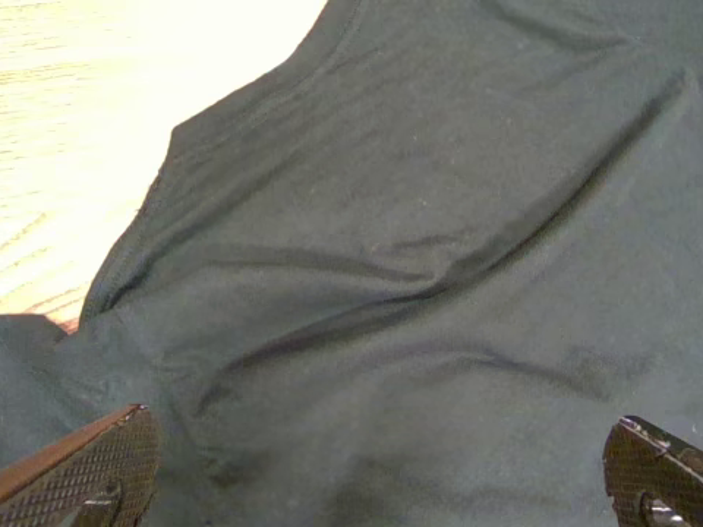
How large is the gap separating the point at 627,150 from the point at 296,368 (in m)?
0.283

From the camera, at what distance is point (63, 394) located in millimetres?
264

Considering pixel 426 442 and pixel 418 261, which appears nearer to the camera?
pixel 426 442

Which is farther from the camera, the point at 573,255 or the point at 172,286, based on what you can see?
the point at 573,255

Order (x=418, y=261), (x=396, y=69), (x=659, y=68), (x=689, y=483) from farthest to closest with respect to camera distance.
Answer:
(x=659, y=68)
(x=396, y=69)
(x=418, y=261)
(x=689, y=483)

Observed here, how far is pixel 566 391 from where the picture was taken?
292mm

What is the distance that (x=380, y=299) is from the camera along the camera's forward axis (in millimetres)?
293

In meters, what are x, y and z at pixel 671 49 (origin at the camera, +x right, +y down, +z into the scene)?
(0.256, -0.172, 0.361)

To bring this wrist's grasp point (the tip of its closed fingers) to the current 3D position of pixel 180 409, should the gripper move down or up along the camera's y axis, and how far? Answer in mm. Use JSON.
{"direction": "down", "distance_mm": 47}

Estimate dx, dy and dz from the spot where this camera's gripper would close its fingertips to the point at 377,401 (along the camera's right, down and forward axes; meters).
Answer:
(0.009, 0.048, 0.185)

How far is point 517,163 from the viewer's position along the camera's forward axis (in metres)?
0.324

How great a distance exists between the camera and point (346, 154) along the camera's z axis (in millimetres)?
310

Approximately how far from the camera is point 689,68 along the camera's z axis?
14.15 inches

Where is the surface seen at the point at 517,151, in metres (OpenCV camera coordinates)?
(0.117, -0.078, 0.326)

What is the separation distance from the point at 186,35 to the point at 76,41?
65 mm

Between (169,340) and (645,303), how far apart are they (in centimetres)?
30.8

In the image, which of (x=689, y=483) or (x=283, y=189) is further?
(x=283, y=189)

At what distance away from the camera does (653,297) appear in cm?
31.5

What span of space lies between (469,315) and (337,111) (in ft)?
0.519

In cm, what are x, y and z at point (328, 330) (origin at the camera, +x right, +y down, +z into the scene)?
(-1.3, 4.0, 28.6)

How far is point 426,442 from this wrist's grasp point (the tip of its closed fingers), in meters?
0.200

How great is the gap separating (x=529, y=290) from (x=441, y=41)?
18.7cm

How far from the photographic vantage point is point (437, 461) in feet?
0.905

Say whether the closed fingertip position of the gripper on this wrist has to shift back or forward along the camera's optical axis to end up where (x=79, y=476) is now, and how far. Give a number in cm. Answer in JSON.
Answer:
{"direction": "back", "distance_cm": 2.0}

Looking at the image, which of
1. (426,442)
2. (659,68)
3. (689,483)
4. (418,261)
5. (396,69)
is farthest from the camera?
(659,68)

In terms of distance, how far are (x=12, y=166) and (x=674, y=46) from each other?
0.475 m

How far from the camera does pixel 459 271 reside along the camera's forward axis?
0.995 ft
